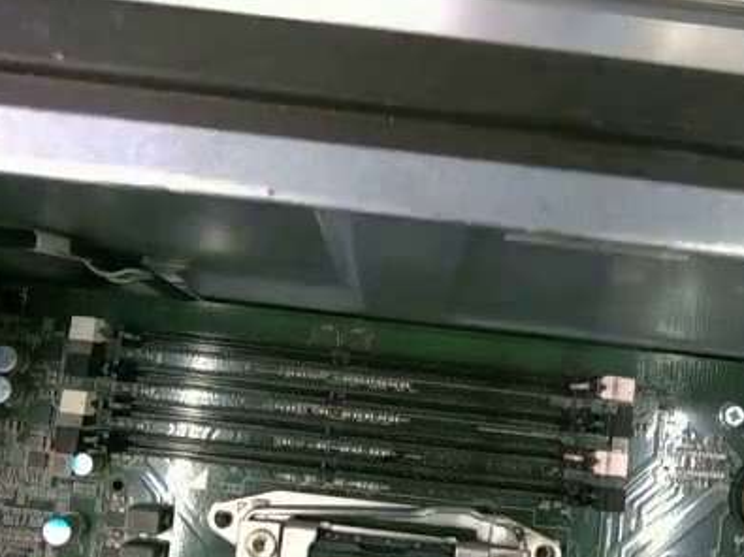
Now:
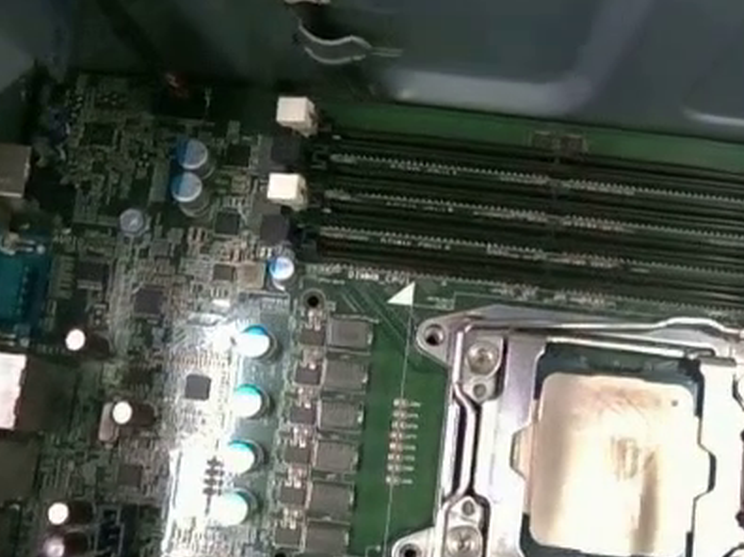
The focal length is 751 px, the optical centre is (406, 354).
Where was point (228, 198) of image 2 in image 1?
[43, 390]
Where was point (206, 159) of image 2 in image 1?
[15, 362]
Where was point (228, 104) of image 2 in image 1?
[44, 301]
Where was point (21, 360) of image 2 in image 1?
out of view
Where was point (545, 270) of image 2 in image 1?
[326, 457]
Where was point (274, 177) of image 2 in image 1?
[65, 393]
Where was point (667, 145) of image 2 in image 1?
[441, 341]
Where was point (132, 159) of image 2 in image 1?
out of view
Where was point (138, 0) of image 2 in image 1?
out of view
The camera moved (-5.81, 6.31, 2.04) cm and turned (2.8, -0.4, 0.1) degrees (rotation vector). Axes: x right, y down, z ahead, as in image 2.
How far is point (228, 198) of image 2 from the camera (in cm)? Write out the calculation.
In image 1: (43, 390)
Lens distortion: small
With the camera's turn undone = (43, 390) rotated by (-2.8, 0.4, -0.1) degrees = (48, 427)
Parallax in y = 427 - 198 = 229 px
Pixels from centre = 427 - 354 = 73 px
Depth = (focal length × move down - pixels from centre × move ahead) / parallax = (751 × 6.31 - 73 × 2.04) / 229 = (4738.81 - 148.92) / 229 = 4589.89 / 229 = 20.0 cm
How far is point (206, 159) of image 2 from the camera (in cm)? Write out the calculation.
In image 1: (15, 362)
Lens distortion: small
With the camera's turn undone = (15, 362) rotated by (-2.8, 0.4, -0.1) degrees = (21, 399)
Parallax in y = 399 - 159 = 240 px
Pixels from centre = 399 - 354 = 45 px
Depth = (focal length × move down - pixels from centre × move ahead) / parallax = (751 × 6.31 - 45 × 2.04) / 240 = (4738.81 - 91.8) / 240 = 4647.01 / 240 = 19.4 cm
